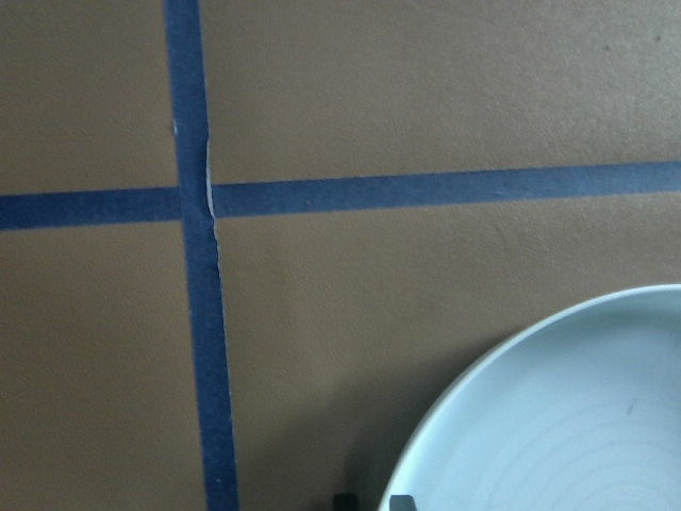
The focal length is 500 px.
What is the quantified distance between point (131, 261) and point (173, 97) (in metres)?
0.052

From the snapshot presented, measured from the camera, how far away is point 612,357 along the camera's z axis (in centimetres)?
16.6

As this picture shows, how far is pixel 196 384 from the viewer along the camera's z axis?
161 millimetres

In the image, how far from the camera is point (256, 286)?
0.526 ft

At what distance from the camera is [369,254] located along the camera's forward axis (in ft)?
0.537

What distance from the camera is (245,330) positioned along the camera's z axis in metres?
0.161

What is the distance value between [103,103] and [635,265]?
0.182 m

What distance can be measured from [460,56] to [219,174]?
8.6cm

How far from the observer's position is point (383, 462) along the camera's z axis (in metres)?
0.169

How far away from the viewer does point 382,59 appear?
15.9cm

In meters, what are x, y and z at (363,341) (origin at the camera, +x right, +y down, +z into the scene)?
(0.008, 0.026, 0.166)

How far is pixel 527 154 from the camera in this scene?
16.7 centimetres

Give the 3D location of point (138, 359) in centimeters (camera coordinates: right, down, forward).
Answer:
(-6.3, 3.0, 15.8)

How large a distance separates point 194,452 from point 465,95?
0.146 meters

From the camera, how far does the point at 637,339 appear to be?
0.165 meters

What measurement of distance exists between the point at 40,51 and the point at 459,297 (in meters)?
0.149

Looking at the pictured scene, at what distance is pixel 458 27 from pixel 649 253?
101 mm

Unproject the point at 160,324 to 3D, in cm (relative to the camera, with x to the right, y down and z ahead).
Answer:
(-5.7, 1.9, 15.8)
